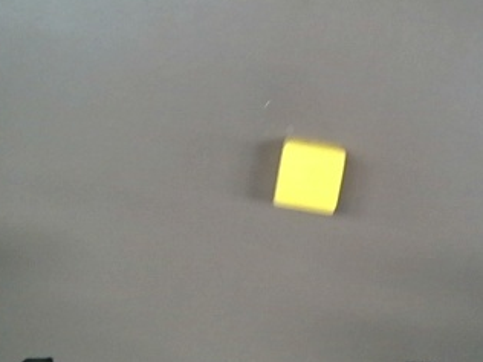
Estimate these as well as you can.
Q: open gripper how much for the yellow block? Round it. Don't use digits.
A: Five centimetres.
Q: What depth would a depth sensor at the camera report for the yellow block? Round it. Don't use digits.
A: Forty-seven centimetres.
